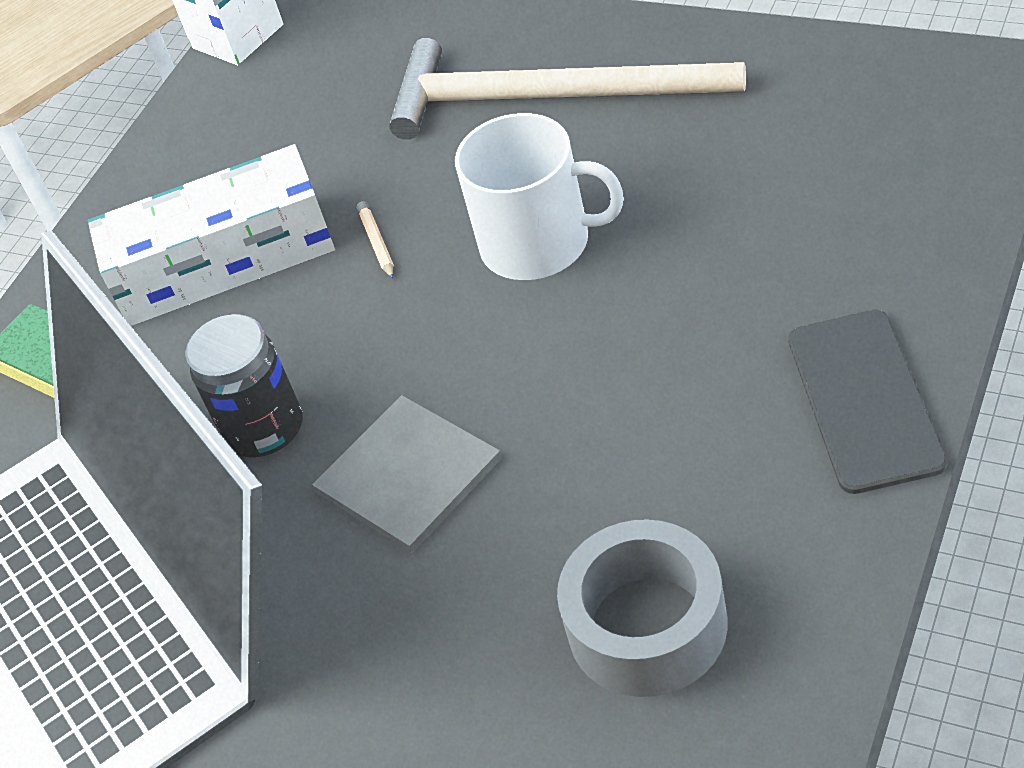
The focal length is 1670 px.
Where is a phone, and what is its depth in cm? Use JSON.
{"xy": [866, 402], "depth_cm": 120.4}
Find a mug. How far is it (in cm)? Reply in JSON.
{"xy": [533, 213], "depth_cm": 130.4}
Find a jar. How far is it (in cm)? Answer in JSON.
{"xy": [244, 385], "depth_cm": 122.3}
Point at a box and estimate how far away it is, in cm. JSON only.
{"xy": [209, 235], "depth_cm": 136.8}
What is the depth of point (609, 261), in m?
1.355
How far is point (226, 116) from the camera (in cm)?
157.0
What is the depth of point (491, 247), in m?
1.344
